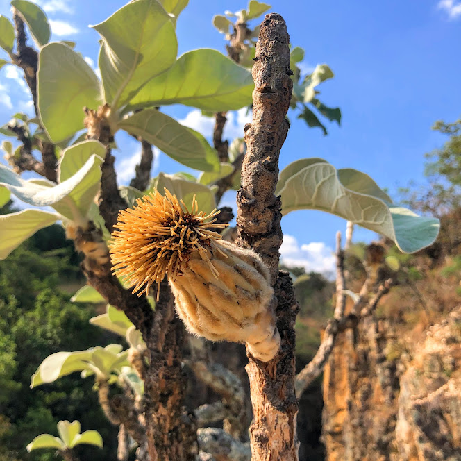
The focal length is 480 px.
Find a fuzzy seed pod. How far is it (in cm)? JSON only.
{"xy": [197, 271], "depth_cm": 17.6}
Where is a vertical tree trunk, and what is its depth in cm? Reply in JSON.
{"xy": [268, 243], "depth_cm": 20.0}
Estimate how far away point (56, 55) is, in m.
0.283
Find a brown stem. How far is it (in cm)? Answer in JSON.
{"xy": [166, 386], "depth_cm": 29.3}
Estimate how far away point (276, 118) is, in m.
0.191
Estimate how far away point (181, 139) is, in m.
0.320
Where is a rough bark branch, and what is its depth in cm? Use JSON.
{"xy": [30, 78], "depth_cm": 41.9}
